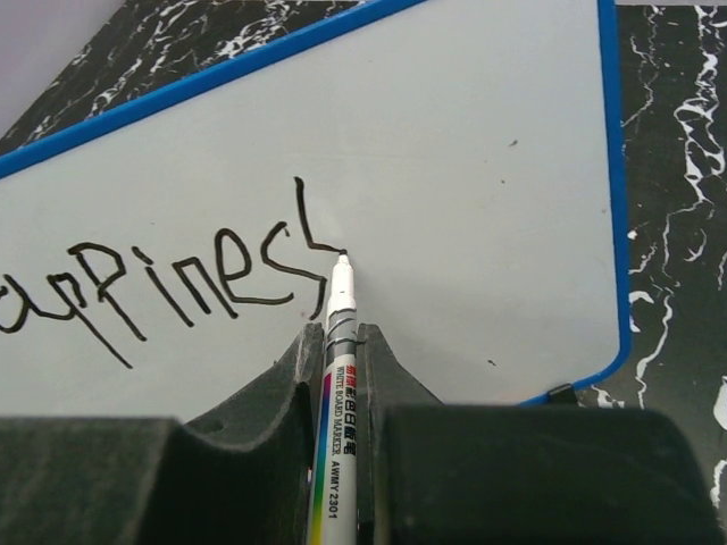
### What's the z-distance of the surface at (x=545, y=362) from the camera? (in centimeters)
23.7 cm

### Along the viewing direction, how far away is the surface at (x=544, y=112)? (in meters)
0.174 m

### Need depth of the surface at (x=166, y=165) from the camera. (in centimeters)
16.7 cm

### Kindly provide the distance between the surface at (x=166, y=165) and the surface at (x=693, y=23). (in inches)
18.5 in

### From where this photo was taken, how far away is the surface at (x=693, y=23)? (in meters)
0.421 m

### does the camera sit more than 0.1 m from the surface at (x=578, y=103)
yes

